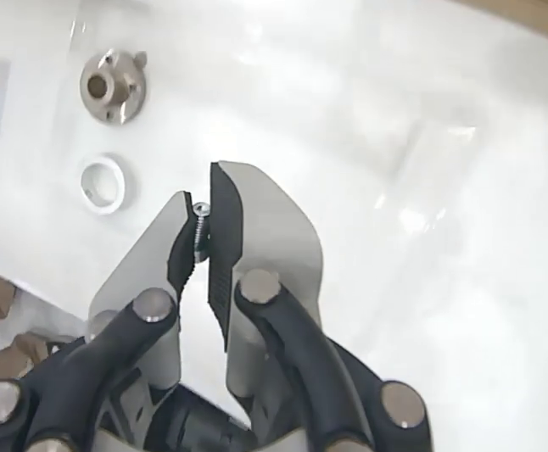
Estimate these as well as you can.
**Question:** distance camera the counter near (538,278)
Give it in metres.
**Answer:** 0.274 metres.

**Question:** Next, the distance between the counter near (538,278) and the spot at (386,55). Give it in metres.
**Answer:** 0.166 metres.

**Question:** Need depth of the small screw near (201,229) from the camera. Give it in metres.
**Answer:** 0.118 metres.

**Question:** depth of the spot at (237,95)
Give it in metres.
**Answer:** 0.281 metres.

**Question:** Is the spot at (491,276) less than 0.2 metres away from where the picture was taken?
**Answer:** No.

**Question:** Please compare the spot at (90,350) and the spot at (386,55) and say which is nearer to the camera.
**Answer:** The spot at (90,350).

**Question:** Between the spot at (316,395) and the spot at (107,20), which is at greater depth?
**Answer:** The spot at (107,20).

**Question:** Need depth of the spot at (444,69) from the camera. Give it in metres.
**Answer:** 0.248 metres.

